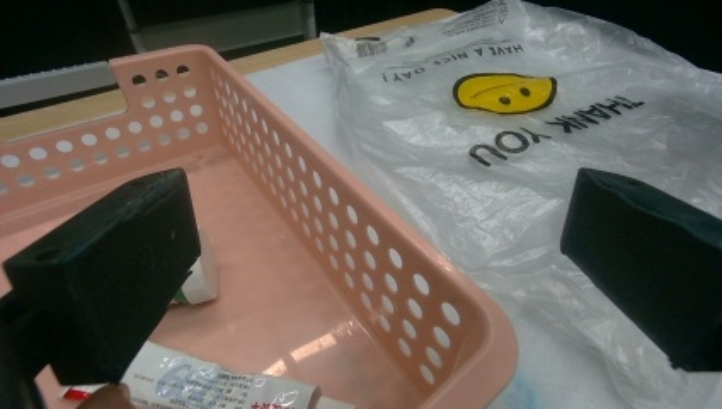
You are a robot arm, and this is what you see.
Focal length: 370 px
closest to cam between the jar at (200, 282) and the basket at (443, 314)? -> The basket
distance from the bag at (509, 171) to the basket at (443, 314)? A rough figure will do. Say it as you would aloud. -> One hundred ninety-nine millimetres
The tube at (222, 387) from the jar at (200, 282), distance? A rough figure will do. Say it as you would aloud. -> Fifty-five millimetres
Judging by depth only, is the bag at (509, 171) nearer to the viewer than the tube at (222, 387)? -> Nope
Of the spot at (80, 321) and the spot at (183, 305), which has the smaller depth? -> The spot at (80, 321)
